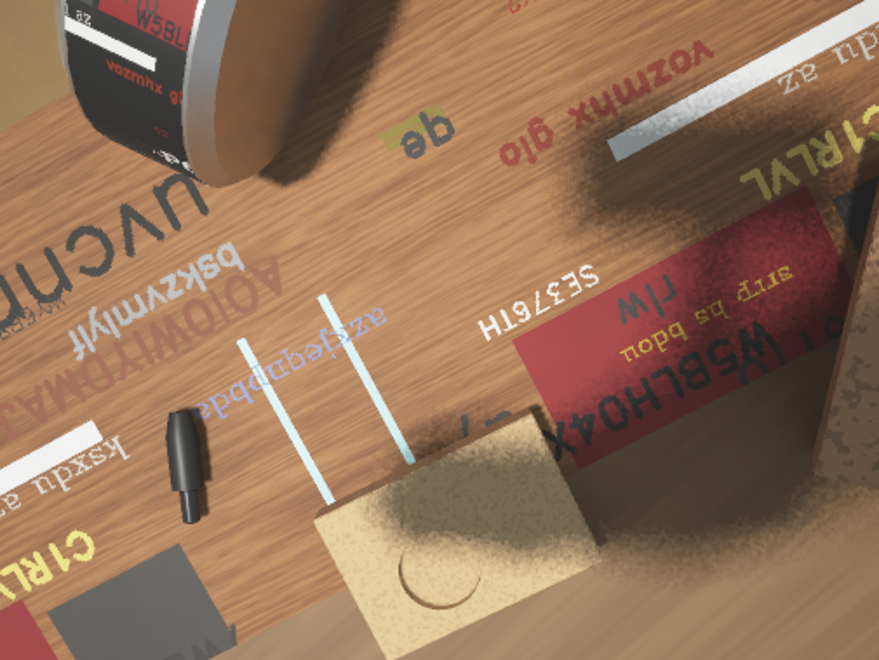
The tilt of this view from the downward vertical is 3°.
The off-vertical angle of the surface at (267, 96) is 0°.
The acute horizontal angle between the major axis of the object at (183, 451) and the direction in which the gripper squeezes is 85°.
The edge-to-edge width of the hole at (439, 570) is 0.024 meters.
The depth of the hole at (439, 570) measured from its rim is 0.003 meters.
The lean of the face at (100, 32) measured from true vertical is 55°.
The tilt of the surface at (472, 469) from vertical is 90°.
